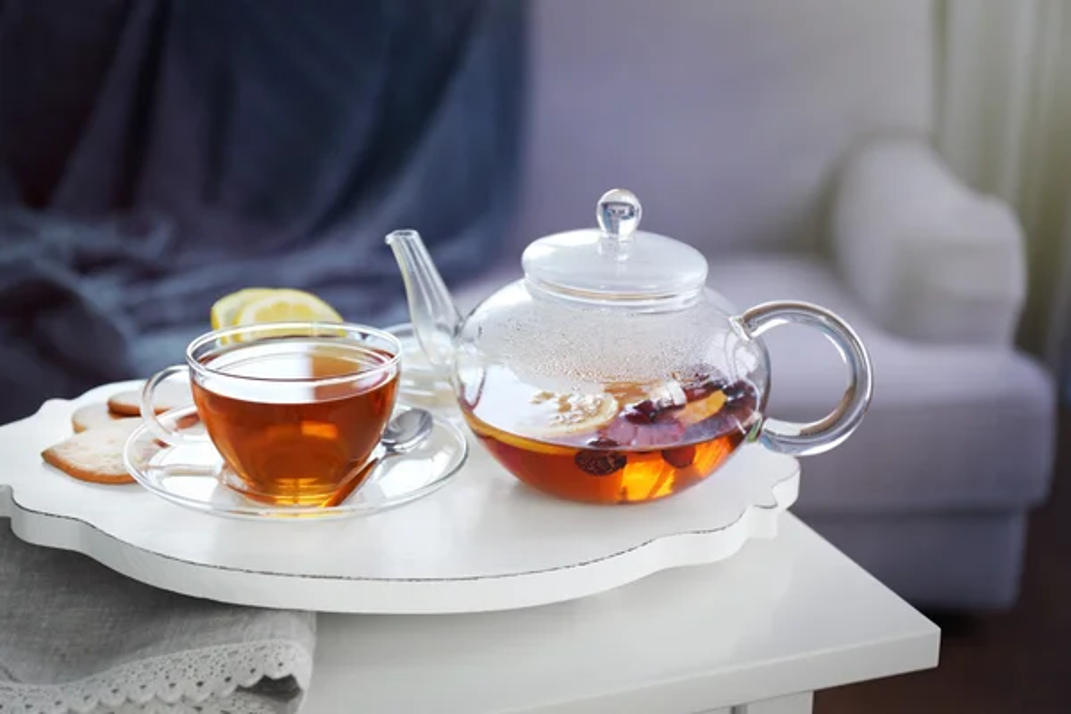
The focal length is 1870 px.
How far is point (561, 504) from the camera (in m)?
0.798
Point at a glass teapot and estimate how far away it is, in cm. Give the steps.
Pixel: (616, 361)
Edges: (413, 325), (866, 407)
Apparent span = √((866 − 413)² + (407 − 325)²) = 460 px
Physical span ≈ 19.3 cm
Distance from the camera = focal length × physical span ÷ apparent span = 1870 × 19.3 ÷ 460 = 78.5 cm
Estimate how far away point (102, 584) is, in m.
0.778
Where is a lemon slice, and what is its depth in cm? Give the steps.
Pixel: (286, 309)
Edges: (238, 311), (334, 309)
Apparent span = √((334 − 238)² + (311 − 309)²) = 96 px
Physical span ≈ 4.7 cm
Distance from the camera = focal length × physical span ÷ apparent span = 1870 × 4.7 ÷ 96 = 91.6 cm
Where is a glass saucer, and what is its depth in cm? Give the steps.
Pixel: (220, 500)
Edges: (127, 468), (452, 475)
Apparent span = √((452 − 127)² + (475 − 468)²) = 325 px
Physical span ≈ 14.0 cm
Distance from the camera = focal length × physical span ÷ apparent span = 1870 × 14.0 ÷ 325 = 80.6 cm
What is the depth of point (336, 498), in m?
0.781
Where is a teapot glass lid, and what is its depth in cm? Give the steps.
Pixel: (614, 257)
Edges: (523, 254), (705, 263)
Apparent span = √((705 − 523)² + (263 − 254)²) = 182 px
Physical span ≈ 7.7 cm
Distance from the camera = focal length × physical span ÷ apparent span = 1870 × 7.7 ÷ 182 = 79.1 cm
